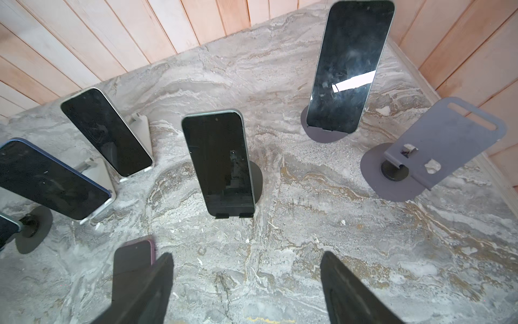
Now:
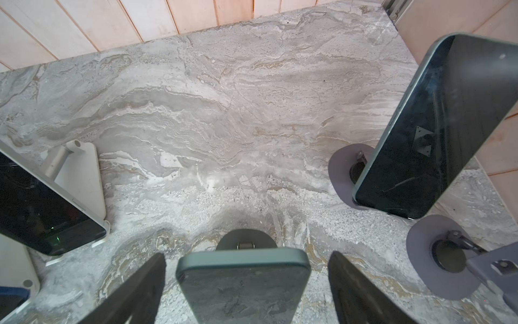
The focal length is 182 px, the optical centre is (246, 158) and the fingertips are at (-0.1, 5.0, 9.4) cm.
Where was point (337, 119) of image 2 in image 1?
[309, 84]
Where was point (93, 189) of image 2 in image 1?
[145, 141]
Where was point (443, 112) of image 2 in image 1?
[345, 50]
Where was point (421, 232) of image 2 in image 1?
[373, 156]
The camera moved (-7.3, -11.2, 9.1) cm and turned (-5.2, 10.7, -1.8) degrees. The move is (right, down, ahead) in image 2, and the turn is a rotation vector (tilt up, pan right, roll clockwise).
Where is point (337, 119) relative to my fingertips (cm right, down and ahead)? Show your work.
Same point in image 1: (309, 84)
Lens distortion: small
Without the rotation = (309, 84) rotated by (5.2, -10.7, 1.8) degrees = (277, 70)
Disparity in x = 277 - 337 = -60 px
Pixels from centre = 277 - 246 = 31 px
Depth = (focal length * move right - pixels from centre * move ahead) / disparity = (182 * (-7.3) - 31 * 9.1) / (-60) = (-1328.6 - 282.1) / (-60) = -1610.7 / (-60) = 26.8 cm
Right of the camera: about 13.5 cm
Down from the camera: about -5.3 cm
Offset = (right, down, depth) - fingertips = (13.5, -5.3, 26.8) - (-0.1, 5.0, 9.4) = (13.6, -10.3, 17.4) cm
Between the fingers? no
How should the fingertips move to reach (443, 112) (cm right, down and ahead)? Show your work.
Same point in image 1: (345, 50)
Lens distortion: small
Without the rotation = (345, 50) rotated by (5.2, -10.7, 1.8) degrees = (312, 39)
Disparity in x = 312 - 443 = -131 px
Pixels from centre = 312 - 246 = 66 px
Depth = (focal length * move right - pixels from centre * move ahead) / disparity = (182 * (-7.3) - 66 * 9.1) / (-131) = (-1328.6 - 600.6) / (-131) = -1929.2 / (-131) = 14.7 cm
Right of the camera: about 16.0 cm
Down from the camera: about -3.5 cm
Offset = (right, down, depth) - fingertips = (16.0, -3.5, 14.7) - (-0.1, 5.0, 9.4) = (16.1, -8.5, 5.3) cm
Between the fingers? no
